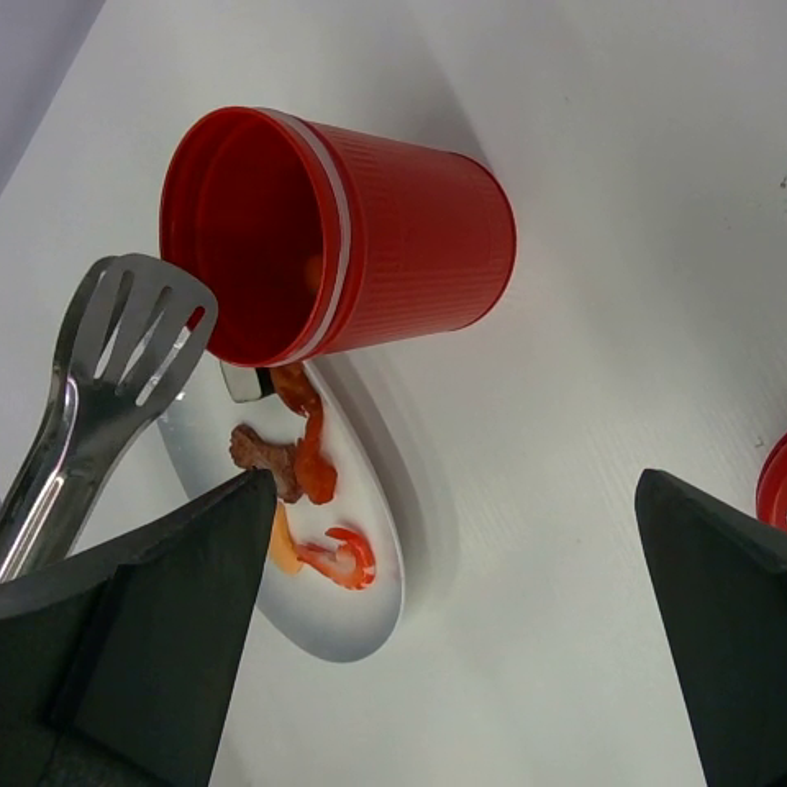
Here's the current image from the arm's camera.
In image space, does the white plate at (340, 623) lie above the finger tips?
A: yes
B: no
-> B
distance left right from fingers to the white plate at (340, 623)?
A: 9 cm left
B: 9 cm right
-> A
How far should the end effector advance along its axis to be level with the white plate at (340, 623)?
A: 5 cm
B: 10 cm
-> B
